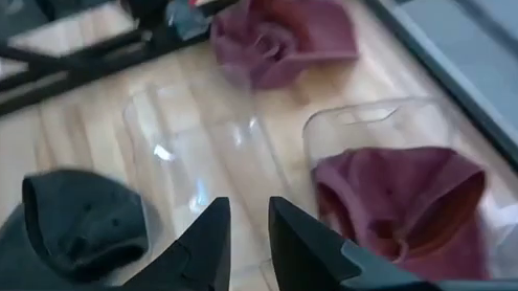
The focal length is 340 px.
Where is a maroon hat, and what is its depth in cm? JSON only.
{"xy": [400, 195], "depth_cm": 40.3}
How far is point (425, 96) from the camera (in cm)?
52.4
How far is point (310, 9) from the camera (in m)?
0.572
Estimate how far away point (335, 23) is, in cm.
56.8
